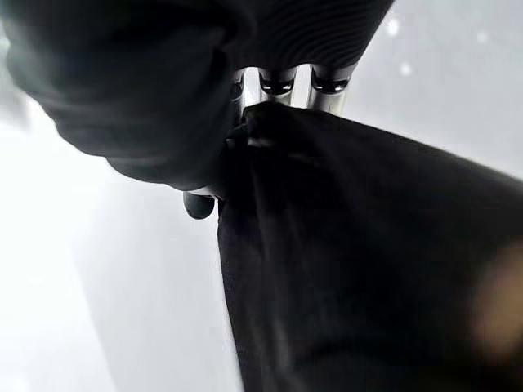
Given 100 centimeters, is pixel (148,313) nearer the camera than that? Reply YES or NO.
YES
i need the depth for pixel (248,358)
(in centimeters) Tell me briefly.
7.1 centimeters.
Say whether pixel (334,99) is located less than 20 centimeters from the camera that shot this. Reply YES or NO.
YES
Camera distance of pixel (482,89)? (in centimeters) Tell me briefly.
About 45.6 centimeters.
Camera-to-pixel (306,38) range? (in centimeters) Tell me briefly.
It's roughly 6.7 centimeters from the lens.
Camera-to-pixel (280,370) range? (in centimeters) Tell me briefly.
Roughly 6.4 centimeters.
